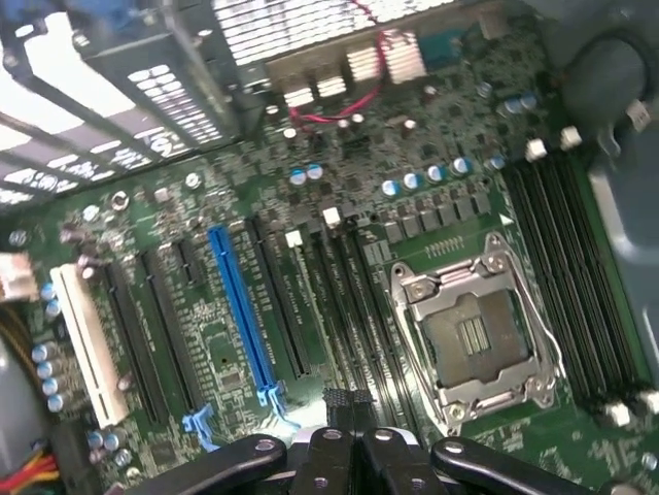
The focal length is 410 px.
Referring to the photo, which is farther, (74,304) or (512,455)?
(512,455)

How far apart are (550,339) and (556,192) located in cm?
8.4

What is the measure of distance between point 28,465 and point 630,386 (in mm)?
313

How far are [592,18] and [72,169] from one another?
26.0 centimetres

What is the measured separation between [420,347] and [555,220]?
0.106 meters

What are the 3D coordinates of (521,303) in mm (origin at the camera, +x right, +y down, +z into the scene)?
(106, 28, 222)

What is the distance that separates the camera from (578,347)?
8.96 inches

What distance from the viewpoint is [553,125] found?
23.2cm

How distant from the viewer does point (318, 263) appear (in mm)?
222

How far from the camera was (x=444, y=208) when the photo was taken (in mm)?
222

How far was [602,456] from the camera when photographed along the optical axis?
230 mm

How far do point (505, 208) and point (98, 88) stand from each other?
0.670 ft

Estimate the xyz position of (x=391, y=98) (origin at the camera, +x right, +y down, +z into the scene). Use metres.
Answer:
(0.036, -0.087, 0.228)

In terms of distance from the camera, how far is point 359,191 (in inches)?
8.99

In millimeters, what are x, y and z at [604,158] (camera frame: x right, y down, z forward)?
(151, -51, 219)

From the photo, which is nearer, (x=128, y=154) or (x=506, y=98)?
(x=128, y=154)

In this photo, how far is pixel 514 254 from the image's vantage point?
0.230 meters

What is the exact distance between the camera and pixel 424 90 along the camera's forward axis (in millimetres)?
222

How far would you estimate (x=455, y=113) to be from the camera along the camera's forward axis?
9.05 inches

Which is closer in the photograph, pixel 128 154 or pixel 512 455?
pixel 128 154

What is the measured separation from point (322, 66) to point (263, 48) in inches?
1.60
